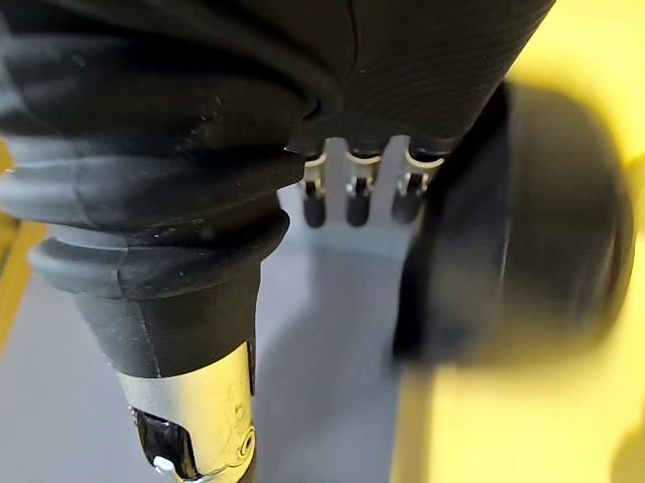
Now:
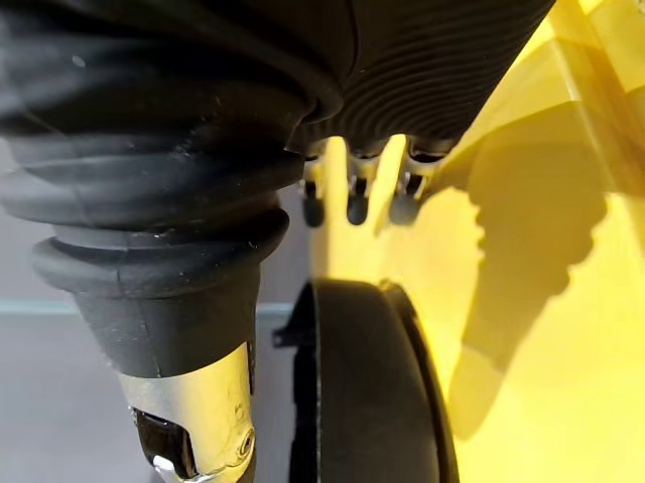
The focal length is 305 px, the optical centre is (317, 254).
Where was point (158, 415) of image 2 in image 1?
on the gripper
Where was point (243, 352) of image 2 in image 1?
on the gripper
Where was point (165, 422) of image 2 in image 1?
on the gripper
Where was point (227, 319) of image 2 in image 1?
on the gripper
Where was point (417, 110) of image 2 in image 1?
on the gripper
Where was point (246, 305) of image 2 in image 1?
on the gripper
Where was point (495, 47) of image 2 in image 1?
on the gripper
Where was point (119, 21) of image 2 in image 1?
on the gripper
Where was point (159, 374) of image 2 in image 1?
on the gripper
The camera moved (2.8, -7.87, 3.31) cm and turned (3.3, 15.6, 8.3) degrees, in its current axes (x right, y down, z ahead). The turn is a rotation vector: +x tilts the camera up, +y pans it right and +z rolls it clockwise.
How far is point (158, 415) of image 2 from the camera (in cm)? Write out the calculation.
In image 1: it moves with the camera, so can't triangulate
Depth by eye ≈ 7.3 cm
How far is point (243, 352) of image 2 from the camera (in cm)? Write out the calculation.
In image 1: it moves with the camera, so can't triangulate
Depth by eye ≈ 7.6 cm
